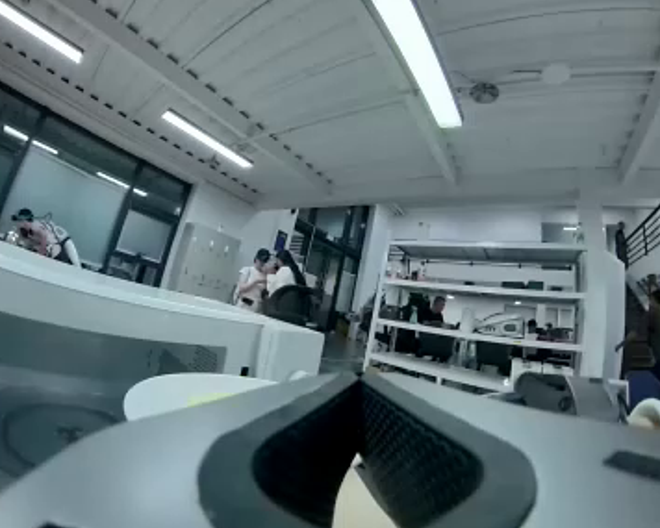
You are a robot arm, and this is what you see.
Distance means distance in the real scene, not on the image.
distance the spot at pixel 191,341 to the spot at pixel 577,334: 128 in
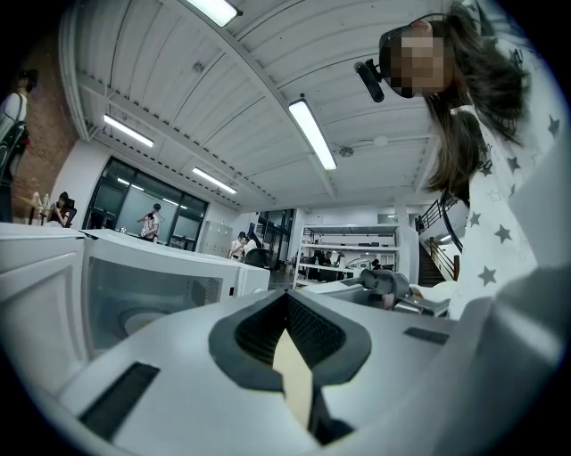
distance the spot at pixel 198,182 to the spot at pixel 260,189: 76 in
